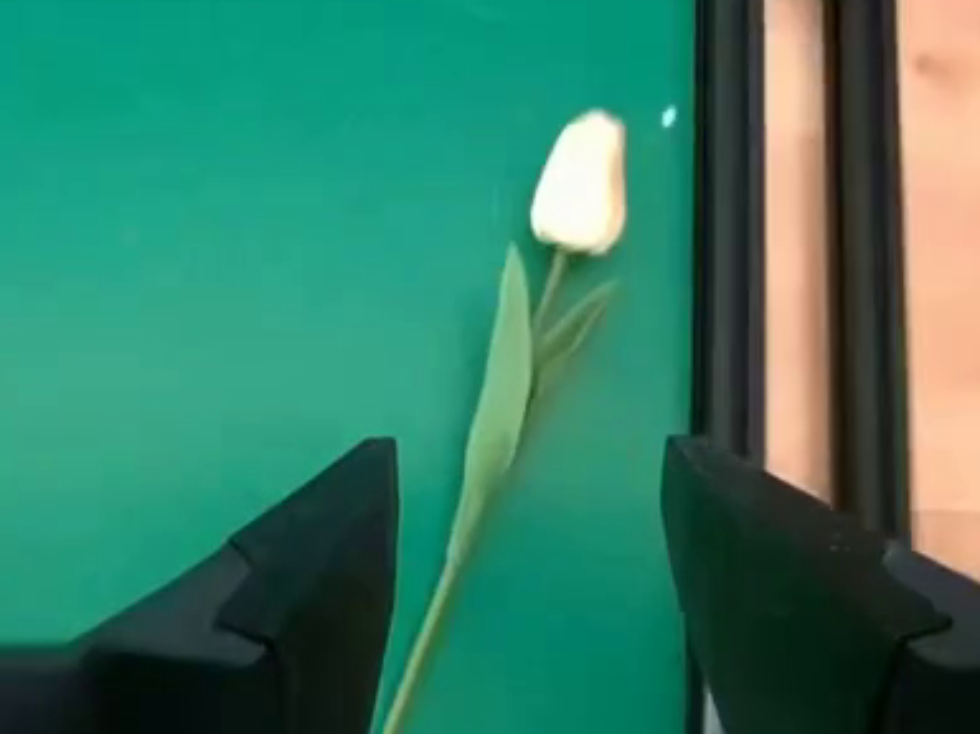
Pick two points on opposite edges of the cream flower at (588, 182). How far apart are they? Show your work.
Actual size ≈ 3.3 cm
Endpoints: (539, 182), (625, 182)
Size in pixels = 625 − 539 = 86 px
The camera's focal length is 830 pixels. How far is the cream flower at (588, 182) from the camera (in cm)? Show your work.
Distance = focal length × actual size ÷ size in pixels = 830 × 3.3 ÷ 86 = 31.8 cm
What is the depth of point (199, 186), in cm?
30.3
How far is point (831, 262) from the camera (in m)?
0.315
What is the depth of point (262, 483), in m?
0.288
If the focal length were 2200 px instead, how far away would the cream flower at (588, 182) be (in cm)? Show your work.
Distance = focal length × actual size ÷ size in pixels = 2200 × 3.3 ÷ 86 = 84.4 cm
